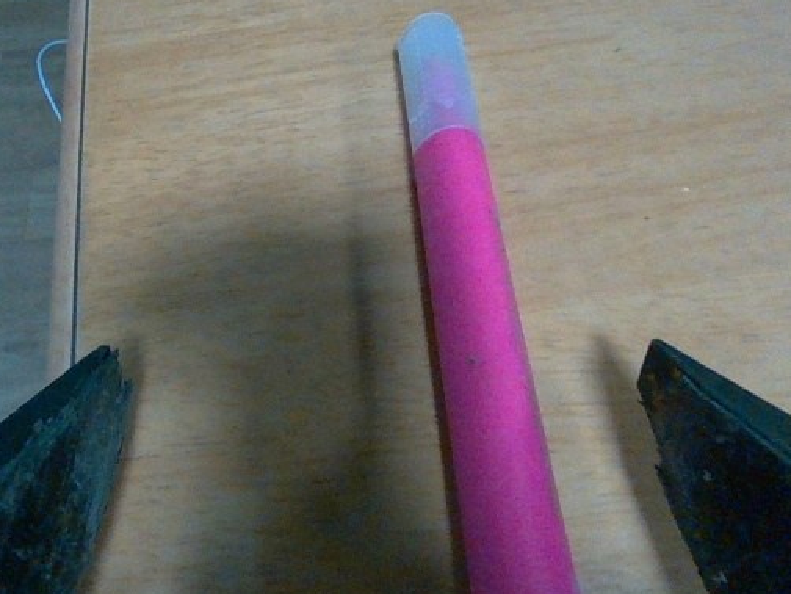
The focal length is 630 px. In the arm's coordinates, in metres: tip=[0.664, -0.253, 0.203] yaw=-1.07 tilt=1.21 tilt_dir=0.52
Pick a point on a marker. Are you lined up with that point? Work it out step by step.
Marker: at (480, 364)
Going straight down, the gripper lands at: (364, 421)
Error right in the image ≈ 0.019 m
Error up in the image ≈ 0.004 m
Image right, in the arm's axes = (cos(yaw), sin(yaw)) = (cos(-1.07), sin(-1.07)) = (0.480, -0.877)
Image up, in the arm's axes = (-sin(yaw), cos(yaw)) = (0.877, 0.480)
Move = error right × image right + error up × image up = 0.019 × (0.480, -0.877) + 0.004 × (0.877, 0.480) = (0.013, -0.015) m
Goal = tip + move = (0.664, -0.253) + (0.013, -0.015) = (0.677, -0.268) m
Distance to move = √(0.013² + (-0.015)²) = 0.01985 m
Lined up (within 0.02 m)? 0.01985 < 0.02, so yes
